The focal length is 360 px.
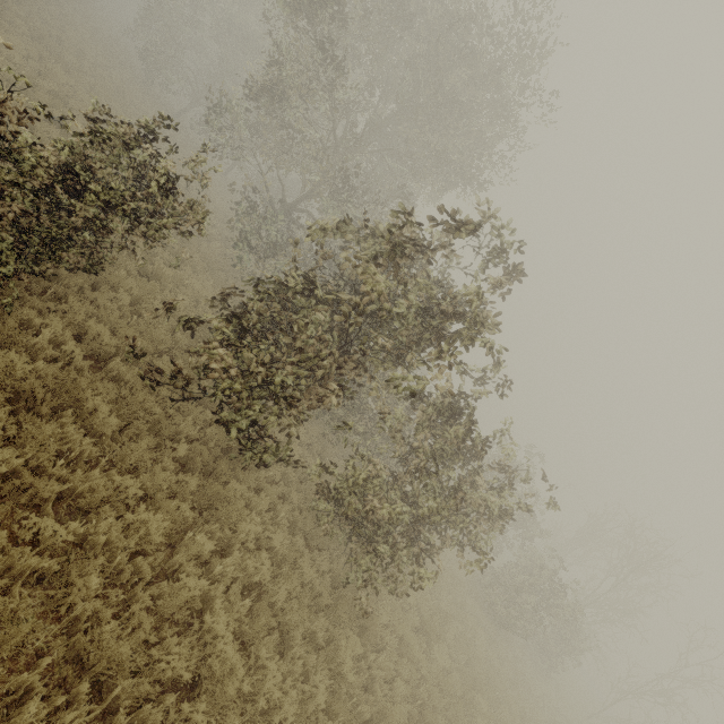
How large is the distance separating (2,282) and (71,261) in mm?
1364

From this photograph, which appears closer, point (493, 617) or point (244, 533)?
point (244, 533)

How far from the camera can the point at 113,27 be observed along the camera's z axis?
34344 millimetres

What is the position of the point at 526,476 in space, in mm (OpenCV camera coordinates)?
(4337, 3026, 9539)

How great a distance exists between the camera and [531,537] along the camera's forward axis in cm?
2138

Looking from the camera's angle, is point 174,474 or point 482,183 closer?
point 174,474

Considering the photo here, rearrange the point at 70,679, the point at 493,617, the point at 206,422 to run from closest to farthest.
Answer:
the point at 70,679 < the point at 206,422 < the point at 493,617

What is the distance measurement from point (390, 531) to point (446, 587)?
9.11m

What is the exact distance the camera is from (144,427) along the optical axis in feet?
21.3

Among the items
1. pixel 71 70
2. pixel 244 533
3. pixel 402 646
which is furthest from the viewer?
pixel 71 70

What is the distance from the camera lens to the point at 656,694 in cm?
2086

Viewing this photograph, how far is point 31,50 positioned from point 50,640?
18.9 metres

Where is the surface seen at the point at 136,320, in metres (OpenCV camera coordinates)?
(-5.48, -1.00, 8.79)

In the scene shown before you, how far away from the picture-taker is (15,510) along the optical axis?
4422 millimetres

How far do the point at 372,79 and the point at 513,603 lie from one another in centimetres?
2630

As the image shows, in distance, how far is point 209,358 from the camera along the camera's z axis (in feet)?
19.4

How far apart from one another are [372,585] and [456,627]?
26.8 feet

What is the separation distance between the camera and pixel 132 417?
6.39 m

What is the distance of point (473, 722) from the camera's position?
31.7ft

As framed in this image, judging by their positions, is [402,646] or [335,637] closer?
[335,637]

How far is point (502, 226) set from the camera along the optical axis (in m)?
6.63

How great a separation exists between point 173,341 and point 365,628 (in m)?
8.64

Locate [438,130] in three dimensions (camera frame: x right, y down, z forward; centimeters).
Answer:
(337, -1021, 1597)
